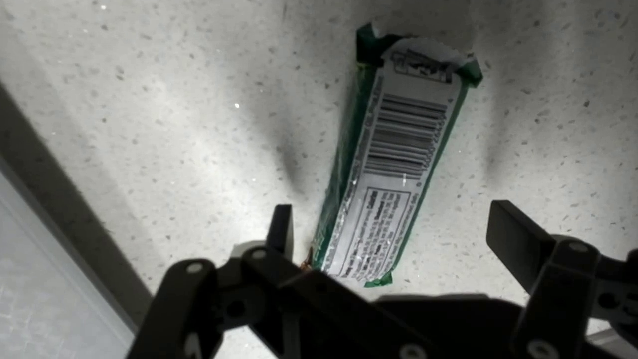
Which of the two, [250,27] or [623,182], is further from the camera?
[623,182]

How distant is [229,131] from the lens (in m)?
0.158

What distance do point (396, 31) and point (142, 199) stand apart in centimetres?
13.5

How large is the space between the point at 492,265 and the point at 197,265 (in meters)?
0.170

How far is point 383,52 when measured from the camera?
0.127 metres

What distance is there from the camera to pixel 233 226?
182 mm

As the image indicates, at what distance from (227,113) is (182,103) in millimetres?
19

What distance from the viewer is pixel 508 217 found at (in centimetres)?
14.1

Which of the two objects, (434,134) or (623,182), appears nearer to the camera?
(434,134)

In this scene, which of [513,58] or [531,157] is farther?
[531,157]

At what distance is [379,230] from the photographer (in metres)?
0.159

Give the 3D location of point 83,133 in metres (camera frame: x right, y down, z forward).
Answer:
(-0.100, -0.018, 0.153)

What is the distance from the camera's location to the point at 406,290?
213 millimetres

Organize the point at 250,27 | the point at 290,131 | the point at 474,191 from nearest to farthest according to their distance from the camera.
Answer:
the point at 250,27 → the point at 290,131 → the point at 474,191

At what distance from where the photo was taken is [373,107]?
0.133m

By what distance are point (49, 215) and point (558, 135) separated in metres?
0.231

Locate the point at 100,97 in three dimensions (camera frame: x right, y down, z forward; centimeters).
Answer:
(-9.0, -3.1, 14.7)

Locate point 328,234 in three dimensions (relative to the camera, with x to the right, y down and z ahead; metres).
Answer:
(0.003, 0.026, 0.161)

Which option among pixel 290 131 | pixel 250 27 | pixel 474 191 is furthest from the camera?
pixel 474 191

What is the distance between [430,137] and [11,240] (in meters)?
0.195

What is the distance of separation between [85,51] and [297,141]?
0.089 m

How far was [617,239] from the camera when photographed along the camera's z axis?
0.206 meters

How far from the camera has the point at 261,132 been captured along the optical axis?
160mm
